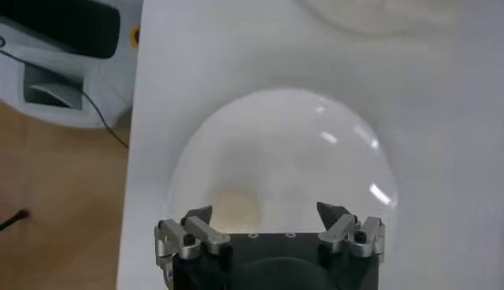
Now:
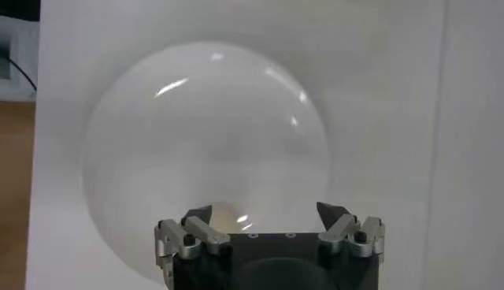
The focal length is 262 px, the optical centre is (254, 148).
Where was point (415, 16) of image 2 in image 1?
[482, 49]
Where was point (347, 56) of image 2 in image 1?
[411, 93]
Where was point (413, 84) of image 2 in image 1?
[481, 118]
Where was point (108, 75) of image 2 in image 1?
[189, 119]
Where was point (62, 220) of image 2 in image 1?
[146, 252]
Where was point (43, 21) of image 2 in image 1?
[138, 75]
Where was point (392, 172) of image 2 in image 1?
[461, 210]
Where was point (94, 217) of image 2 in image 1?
hidden
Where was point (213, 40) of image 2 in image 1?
[283, 84]
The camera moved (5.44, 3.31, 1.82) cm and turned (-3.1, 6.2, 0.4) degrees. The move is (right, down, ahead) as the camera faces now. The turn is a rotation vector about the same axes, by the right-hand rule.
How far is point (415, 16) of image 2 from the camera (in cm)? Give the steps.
Match in image 1: (482, 49)
Lens distortion: small
With the camera's turn undone = (482, 49) rotated by (3.1, -6.2, -0.4) degrees = (440, 40)
Parallax in x = 440 - 415 = 25 px
Pixels from centre = 440 - 254 = 186 px
Depth = (focal length × move right - pixels from centre × move ahead) / parallax = (262 × 5.44 - 186 × 1.82) / 25 = (1425.28 - 338.52) / 25 = 1086.76 / 25 = 43.5 cm
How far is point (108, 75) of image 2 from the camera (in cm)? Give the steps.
Match in image 1: (189, 119)
Lens distortion: small
With the camera's turn undone = (189, 119) rotated by (3.1, -6.2, -0.4) degrees = (157, 104)
Parallax in x = 157 - 108 = 49 px
Pixels from centre = 157 - 254 = -97 px
Depth = (focal length × move right - pixels from centre × move ahead) / parallax = (262 × 5.44 - (-97) × 1.82) / 49 = (1425.28 - (-176.54)) / 49 = 1601.82 / 49 = 32.7 cm
